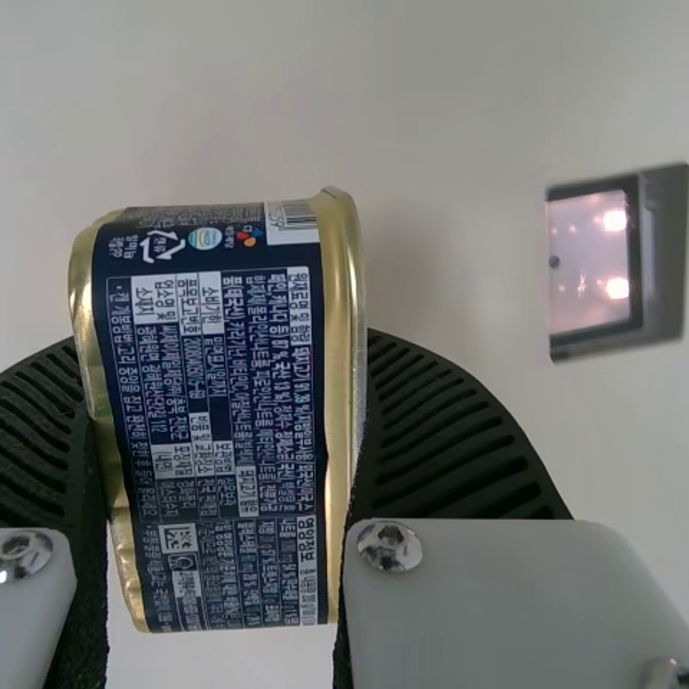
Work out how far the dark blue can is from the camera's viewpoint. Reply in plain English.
The distance between the camera and the dark blue can comes out to 9.5 cm.
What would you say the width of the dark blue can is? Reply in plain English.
The estimated width of the dark blue can is 4.4 cm.
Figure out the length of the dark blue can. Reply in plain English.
Based on the photo, the length of the dark blue can is estimated at 7.9 cm.
